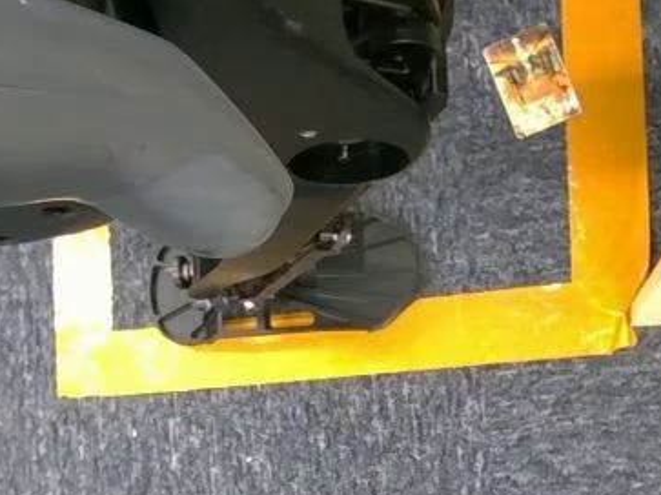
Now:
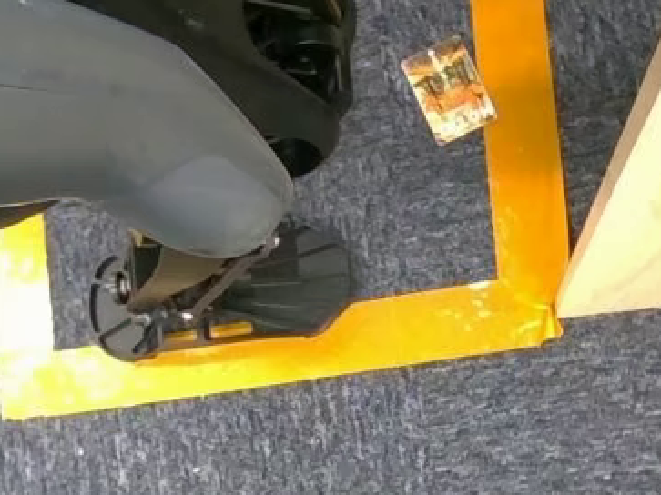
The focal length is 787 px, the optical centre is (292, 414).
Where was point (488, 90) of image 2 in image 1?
[574, 82]
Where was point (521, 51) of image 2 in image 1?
[612, 42]
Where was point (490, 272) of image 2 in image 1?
[564, 274]
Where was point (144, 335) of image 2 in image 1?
[203, 321]
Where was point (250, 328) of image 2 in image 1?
[311, 319]
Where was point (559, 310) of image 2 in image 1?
[635, 318]
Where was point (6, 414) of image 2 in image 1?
[62, 391]
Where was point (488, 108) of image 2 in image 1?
[573, 101]
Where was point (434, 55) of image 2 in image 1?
[518, 43]
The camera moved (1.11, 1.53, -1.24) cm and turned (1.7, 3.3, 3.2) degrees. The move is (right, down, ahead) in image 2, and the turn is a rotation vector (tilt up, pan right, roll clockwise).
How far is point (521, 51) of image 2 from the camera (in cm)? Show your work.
Same point in image 1: (612, 42)
Lens distortion: small
Without the rotation = (612, 42) rotated by (-1.7, -3.3, -3.2) degrees = (537, 62)
Disparity in x = 537 - 521 = 16 px
Pixels from centre = 537 - 292 = 245 px
Depth = (focal length × move right - pixels from centre × move ahead) / disparity = (787 × 1.11 - 245 × (-1.24)) / 16 = (873.57 - (-303.8)) / 16 = 1177.37 / 16 = 73.6 cm
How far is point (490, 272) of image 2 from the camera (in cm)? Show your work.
Same point in image 1: (564, 274)
Lens distortion: small
Without the rotation = (564, 274) rotated by (-1.7, -3.3, -3.2) degrees = (506, 287)
Disparity in x = 506 - 490 = 16 px
Pixels from centre = 506 - 292 = 214 px
Depth = (focal length × move right - pixels from centre × move ahead) / disparity = (787 × 1.11 - 214 × (-1.24)) / 16 = (873.57 - (-265.36)) / 16 = 1138.93 / 16 = 71.2 cm
